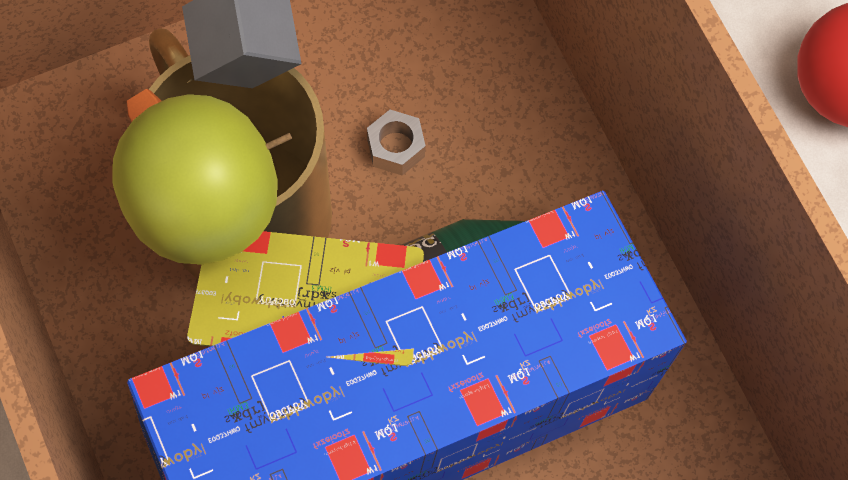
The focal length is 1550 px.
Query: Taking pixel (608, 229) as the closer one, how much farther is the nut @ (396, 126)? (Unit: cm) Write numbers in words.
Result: Fourteen centimetres.
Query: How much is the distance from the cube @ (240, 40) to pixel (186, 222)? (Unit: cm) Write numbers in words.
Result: Nine centimetres.
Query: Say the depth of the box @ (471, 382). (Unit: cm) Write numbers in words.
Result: Fifty-nine centimetres.
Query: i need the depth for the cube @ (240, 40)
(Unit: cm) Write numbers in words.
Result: Sixty-two centimetres.
